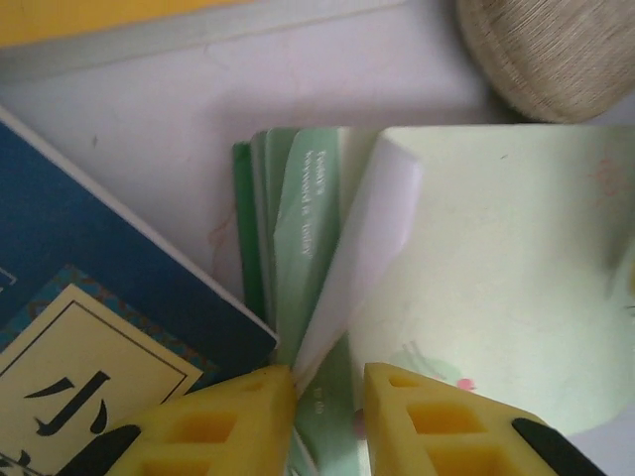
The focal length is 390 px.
What's the z-distance of the point at column 160, row 187 from the camera? I need it in mm.
88
What depth does the camera see the blue book at column 89, row 288 at? I need it in mm.
65
So how far away from us is the point at column 301, row 222 in this picture? I need it in mm.
80
Need depth of the green notebook at column 476, row 247 from the camera. I need it in mm.
98
